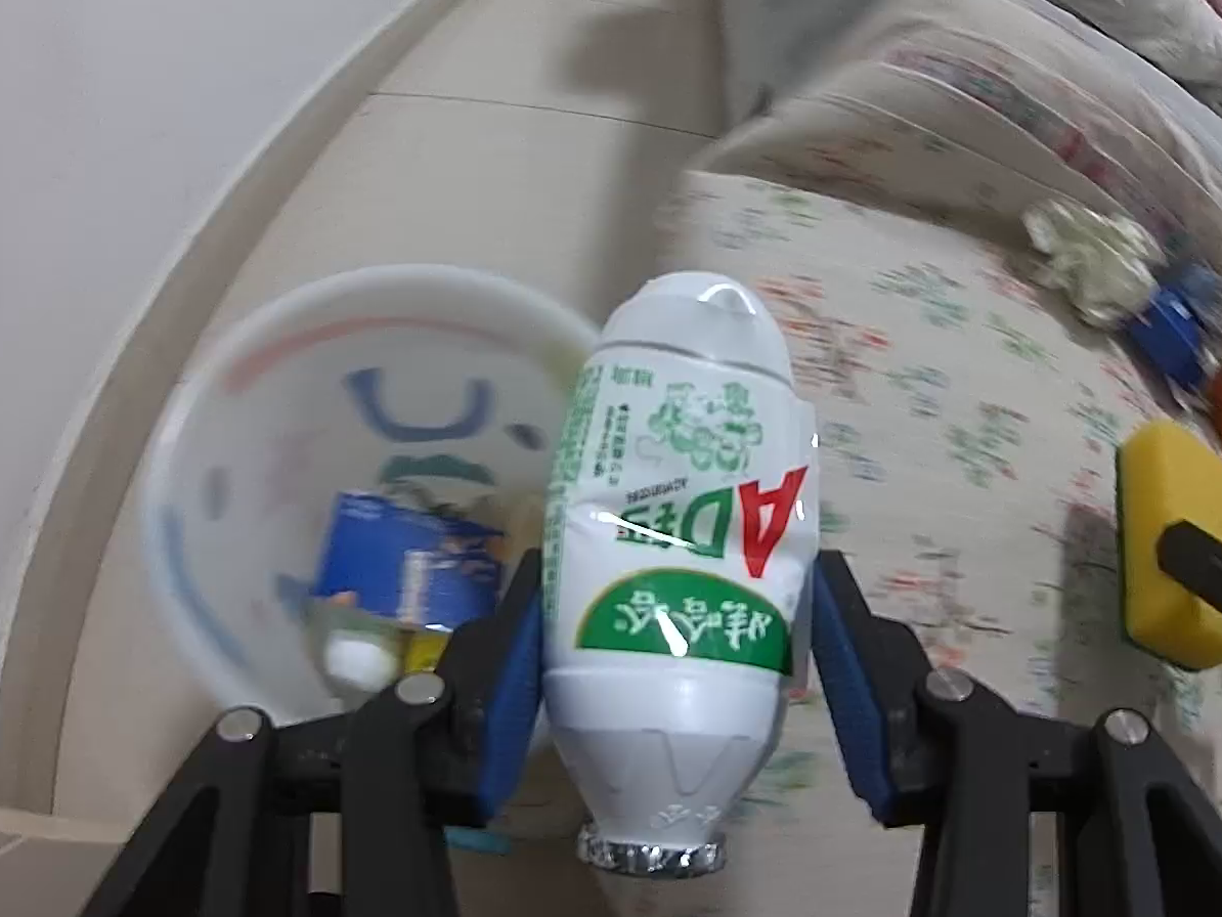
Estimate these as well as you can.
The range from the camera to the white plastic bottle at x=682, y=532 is 4 in.
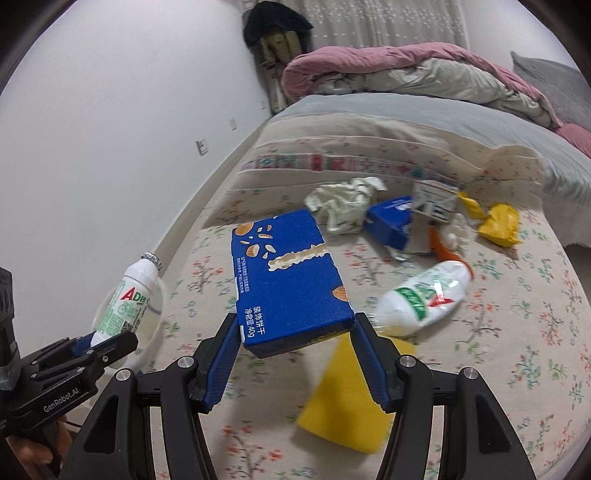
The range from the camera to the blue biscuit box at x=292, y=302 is 4 in.
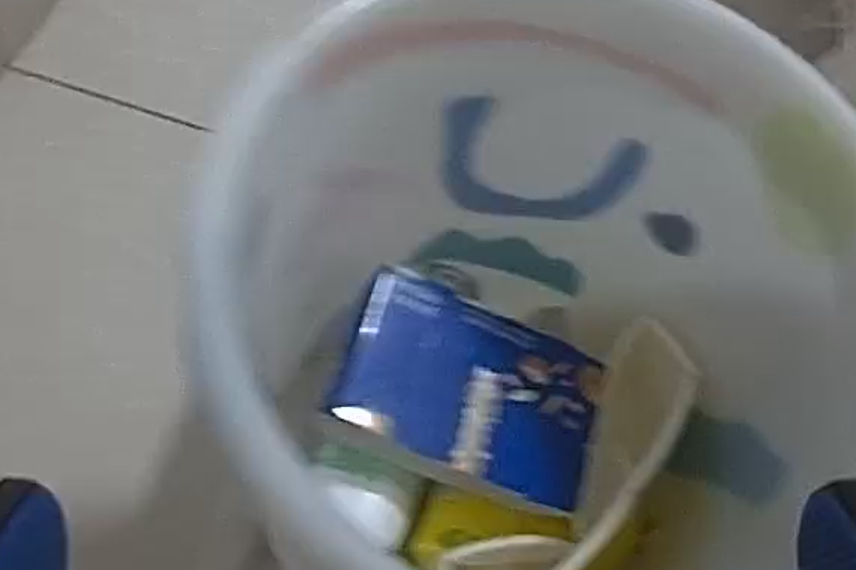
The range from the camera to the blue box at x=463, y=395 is 12 in.
